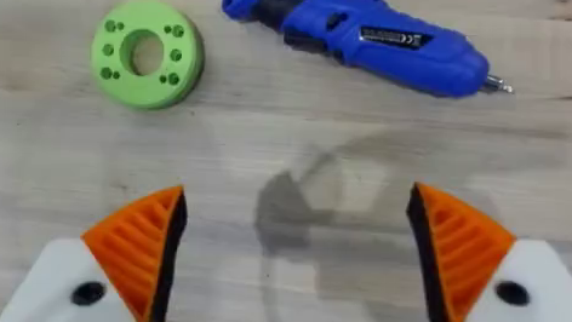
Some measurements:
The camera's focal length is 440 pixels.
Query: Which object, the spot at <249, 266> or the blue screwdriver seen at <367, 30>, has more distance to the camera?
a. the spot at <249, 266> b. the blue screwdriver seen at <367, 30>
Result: a. the spot at <249, 266>
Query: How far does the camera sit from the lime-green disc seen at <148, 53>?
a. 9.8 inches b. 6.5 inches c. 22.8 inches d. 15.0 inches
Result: d. 15.0 inches
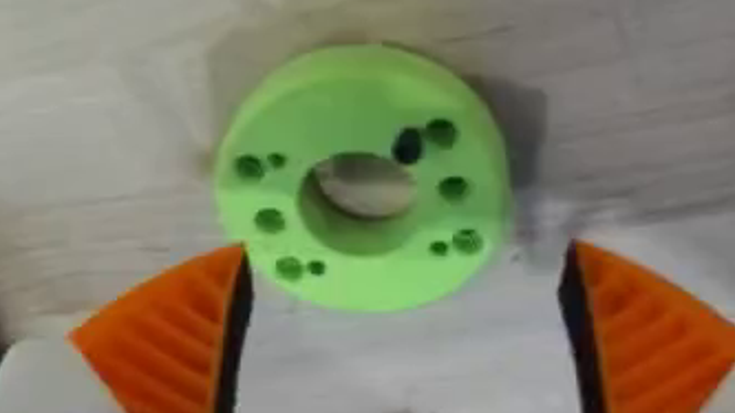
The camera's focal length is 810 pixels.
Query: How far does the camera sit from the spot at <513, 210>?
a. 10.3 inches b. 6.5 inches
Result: a. 10.3 inches
